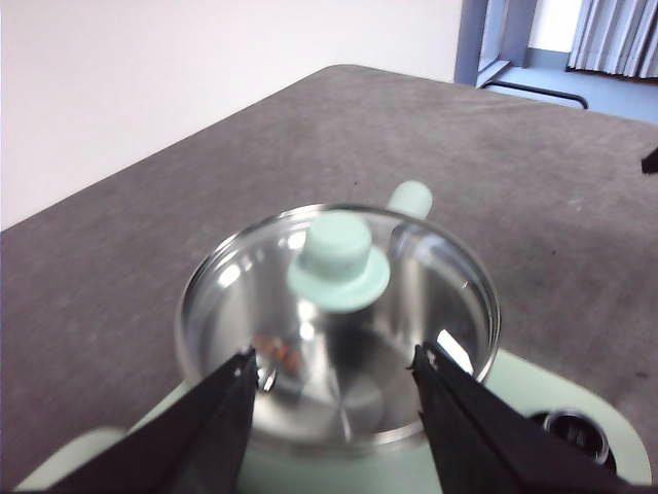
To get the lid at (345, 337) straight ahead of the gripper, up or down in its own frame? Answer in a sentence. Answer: It's down.
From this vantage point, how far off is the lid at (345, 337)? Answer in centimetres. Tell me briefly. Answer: Somewhere near 28.9 cm.
